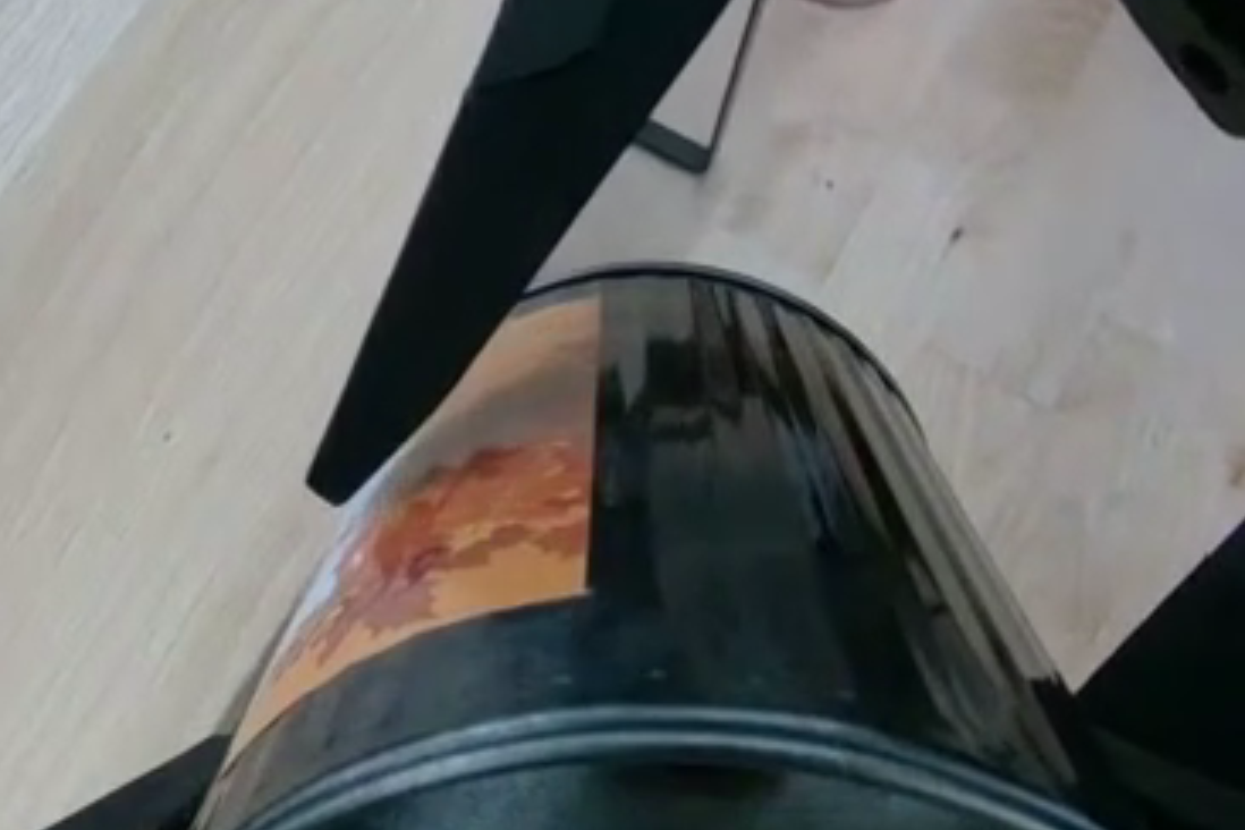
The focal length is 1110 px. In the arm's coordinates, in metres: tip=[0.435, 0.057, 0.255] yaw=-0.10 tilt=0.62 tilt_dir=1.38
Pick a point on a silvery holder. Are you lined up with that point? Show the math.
Silvery holder: at (654, 807)
Going straight down, the gripper lands at: (627, 769)
Offset right in the image: about -0.002 m
Offset up in the image: about -0.005 m
Image right, in the arm's axes = (cos(yaw), sin(yaw)) = (cos(-0.10), sin(-0.10)) = (0.995, -0.100)
Image up, in the arm's axes = (-sin(yaw), cos(yaw)) = (0.100, 0.995)
Move = offset right * image right + offset up * image up = -0.002 * (0.995, -0.100) + (-0.005) * (0.100, 0.995) = (-0.002, -0.005) m
New position = tip + move = (0.435, 0.057) + (-0.002, -0.005) = (0.433, 0.052) m
Length of the move = sqrt((-0.002)^2 + (-0.005)^2) = 0.005 m
Lined up (within 0.02 m)? 0.005 < 0.02, so yes
